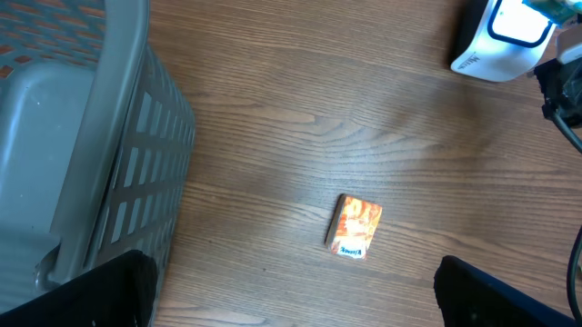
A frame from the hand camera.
[INFO] more distant: the point at (132,141) or the point at (426,200): the point at (426,200)
[INFO] less depth (the point at (566,267) vs the point at (124,48)): the point at (124,48)
[INFO] lens-to-point at (400,292) distance: 40.8 centimeters
[INFO] estimated 3D distance, the point at (207,258) to the point at (124,48): 33.4 centimeters
[INFO] the point at (436,253) depth (from camera): 41.1 centimeters
